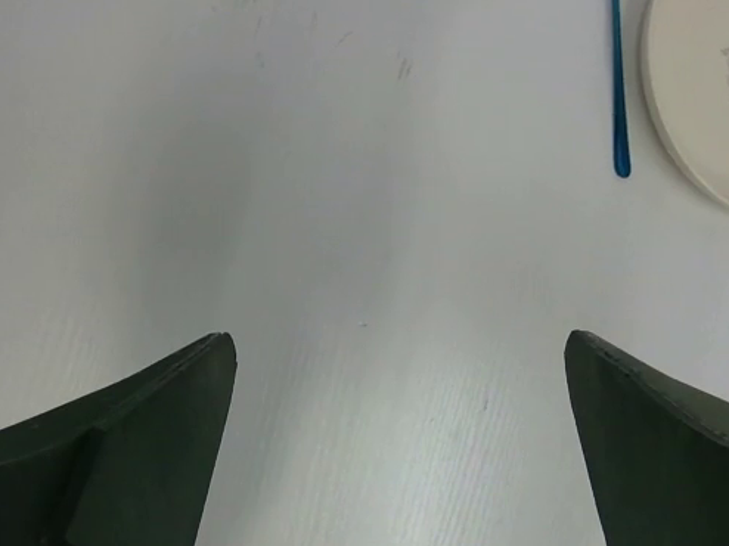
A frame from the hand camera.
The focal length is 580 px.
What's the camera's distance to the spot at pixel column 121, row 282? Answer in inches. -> 11.6
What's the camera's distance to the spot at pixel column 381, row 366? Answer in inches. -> 12.6
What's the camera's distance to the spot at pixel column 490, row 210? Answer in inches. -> 13.2
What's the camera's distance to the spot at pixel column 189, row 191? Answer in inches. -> 11.9
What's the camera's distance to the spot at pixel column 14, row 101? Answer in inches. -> 11.4
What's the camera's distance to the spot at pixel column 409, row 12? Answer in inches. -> 13.0
